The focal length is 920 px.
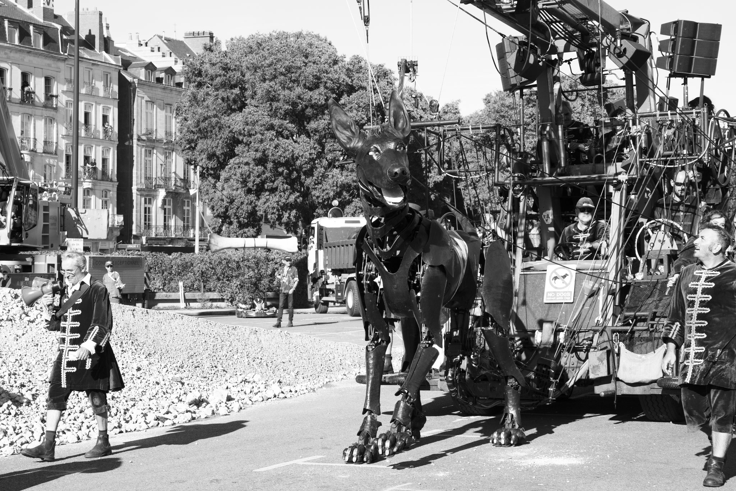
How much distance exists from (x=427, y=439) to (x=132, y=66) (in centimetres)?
6235

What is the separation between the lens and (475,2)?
1121 cm

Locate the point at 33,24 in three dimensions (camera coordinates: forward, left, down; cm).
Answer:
(5803, 2103, -1388)

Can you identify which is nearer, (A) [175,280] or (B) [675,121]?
(B) [675,121]

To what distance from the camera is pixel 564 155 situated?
11.5m

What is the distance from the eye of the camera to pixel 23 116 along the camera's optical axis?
57156 mm

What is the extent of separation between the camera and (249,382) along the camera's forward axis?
13555mm

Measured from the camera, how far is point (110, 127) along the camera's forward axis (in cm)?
6272

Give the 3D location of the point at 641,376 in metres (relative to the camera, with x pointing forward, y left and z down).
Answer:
(9.16, -2.71, 1.30)

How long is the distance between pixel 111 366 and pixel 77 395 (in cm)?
301

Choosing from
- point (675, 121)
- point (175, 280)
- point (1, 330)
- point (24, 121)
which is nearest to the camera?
point (675, 121)

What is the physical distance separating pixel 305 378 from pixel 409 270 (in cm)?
679

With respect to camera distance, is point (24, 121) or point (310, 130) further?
point (24, 121)

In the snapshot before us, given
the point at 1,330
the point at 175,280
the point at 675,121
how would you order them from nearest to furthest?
the point at 675,121, the point at 1,330, the point at 175,280

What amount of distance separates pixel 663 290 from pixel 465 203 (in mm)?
3003

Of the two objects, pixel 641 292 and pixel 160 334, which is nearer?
pixel 641 292

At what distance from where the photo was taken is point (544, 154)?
1145 centimetres

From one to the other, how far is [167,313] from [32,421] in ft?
32.4

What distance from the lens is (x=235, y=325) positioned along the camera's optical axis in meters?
22.7

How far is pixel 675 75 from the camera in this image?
1252 cm

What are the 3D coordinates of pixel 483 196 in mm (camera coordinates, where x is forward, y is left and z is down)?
(28500, -3565, -1497)

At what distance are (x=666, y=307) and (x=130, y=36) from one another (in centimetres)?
7183

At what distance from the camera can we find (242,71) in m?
41.0
